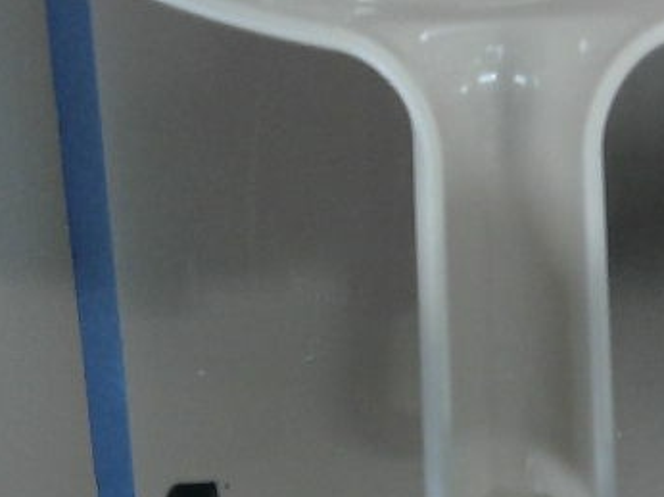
**Question:** I need to know: is pixel x=641, y=96 over 42 cm from the camera?
**Answer:** nope

**Question:** Is pixel x=271, y=482 farther from the camera than pixel x=576, y=461, or is it the other way around?
**Answer:** pixel x=271, y=482

**Question:** distance camera pixel x=498, y=292
Measure in centimeters. Number only.
**Answer:** 14.6

